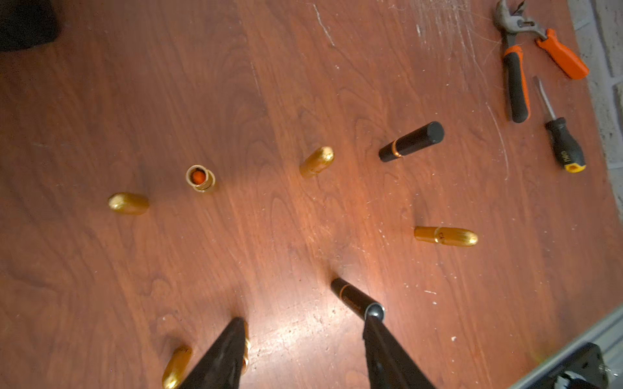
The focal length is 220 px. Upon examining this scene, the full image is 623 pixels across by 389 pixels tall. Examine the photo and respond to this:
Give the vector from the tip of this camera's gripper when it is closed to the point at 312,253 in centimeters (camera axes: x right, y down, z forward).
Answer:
(0.6, 0.8, 16.0)

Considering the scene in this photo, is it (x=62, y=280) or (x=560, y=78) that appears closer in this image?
(x=62, y=280)

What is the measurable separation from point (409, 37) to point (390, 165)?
0.175m

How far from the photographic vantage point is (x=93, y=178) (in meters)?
0.208

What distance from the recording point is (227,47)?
0.245m

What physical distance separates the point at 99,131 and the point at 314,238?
23.9 cm

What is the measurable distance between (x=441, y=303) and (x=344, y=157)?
23.1 centimetres

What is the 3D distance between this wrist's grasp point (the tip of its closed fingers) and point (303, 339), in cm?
18.1

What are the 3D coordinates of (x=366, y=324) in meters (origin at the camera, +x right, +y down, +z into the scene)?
(0.024, 0.048, 0.089)

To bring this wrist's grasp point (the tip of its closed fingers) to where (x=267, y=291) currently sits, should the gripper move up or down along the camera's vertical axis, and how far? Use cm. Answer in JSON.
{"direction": "down", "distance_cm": 4.4}

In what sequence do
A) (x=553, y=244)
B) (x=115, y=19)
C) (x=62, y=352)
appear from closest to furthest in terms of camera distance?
1. (x=62, y=352)
2. (x=115, y=19)
3. (x=553, y=244)

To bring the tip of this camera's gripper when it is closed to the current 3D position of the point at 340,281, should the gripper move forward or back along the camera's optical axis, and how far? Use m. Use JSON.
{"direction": "forward", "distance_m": 0.152}

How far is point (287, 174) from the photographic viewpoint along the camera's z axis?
253 millimetres

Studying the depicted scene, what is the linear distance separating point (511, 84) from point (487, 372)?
16.04 inches

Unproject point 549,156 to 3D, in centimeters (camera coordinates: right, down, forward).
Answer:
(41.0, -6.9, 36.8)

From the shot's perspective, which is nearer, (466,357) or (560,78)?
(466,357)

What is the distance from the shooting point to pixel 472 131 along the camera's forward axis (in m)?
0.327

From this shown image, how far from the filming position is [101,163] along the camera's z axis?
210 mm

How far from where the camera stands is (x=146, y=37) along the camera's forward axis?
226 millimetres

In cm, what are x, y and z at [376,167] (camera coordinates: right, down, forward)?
(9.0, -4.0, 28.2)

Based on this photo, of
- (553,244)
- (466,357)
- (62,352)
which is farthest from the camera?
(553,244)

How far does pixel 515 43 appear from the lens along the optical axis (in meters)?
0.351

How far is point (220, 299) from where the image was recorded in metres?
0.229

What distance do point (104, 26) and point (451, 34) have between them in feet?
1.427

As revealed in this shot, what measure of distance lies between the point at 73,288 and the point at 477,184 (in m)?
0.496

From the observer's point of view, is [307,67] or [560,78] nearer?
[307,67]

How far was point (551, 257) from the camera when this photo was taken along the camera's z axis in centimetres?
35.9
